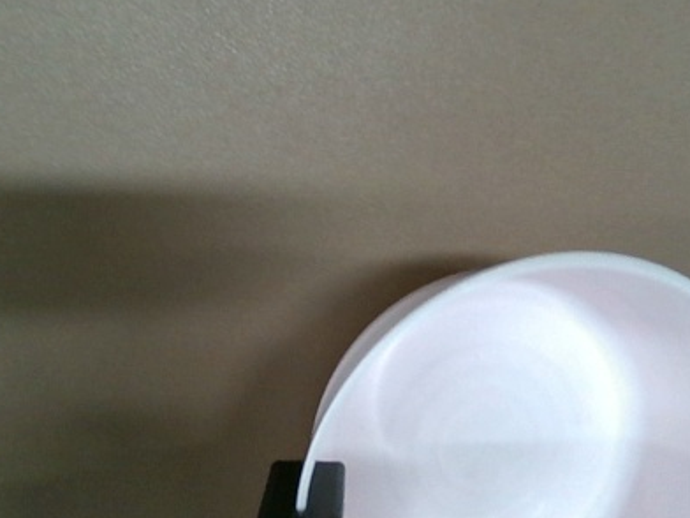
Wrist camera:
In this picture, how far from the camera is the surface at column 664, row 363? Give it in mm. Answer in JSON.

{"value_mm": 177}

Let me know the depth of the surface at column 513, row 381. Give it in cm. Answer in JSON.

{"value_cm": 18.8}

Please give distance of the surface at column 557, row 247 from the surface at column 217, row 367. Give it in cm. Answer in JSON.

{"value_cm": 9.8}

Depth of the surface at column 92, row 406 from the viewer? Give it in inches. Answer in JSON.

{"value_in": 6.6}

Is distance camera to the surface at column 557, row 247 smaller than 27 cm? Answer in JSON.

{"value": true}

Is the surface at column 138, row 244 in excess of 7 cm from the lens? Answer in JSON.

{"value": true}

